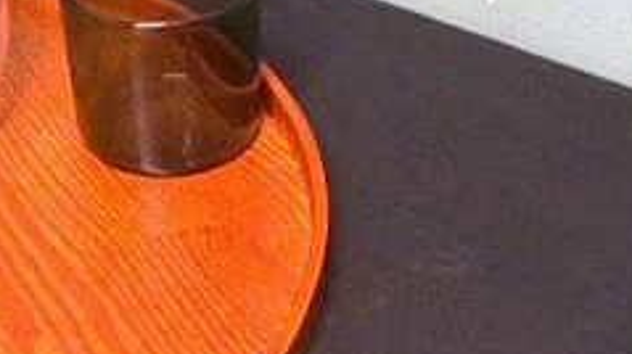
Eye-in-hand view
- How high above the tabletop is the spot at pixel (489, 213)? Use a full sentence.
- The spot at pixel (489, 213) is 0.0 centimetres above the tabletop.
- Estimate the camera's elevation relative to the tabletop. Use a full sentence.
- The lens's height over the tabletop is 21.8 centimetres.
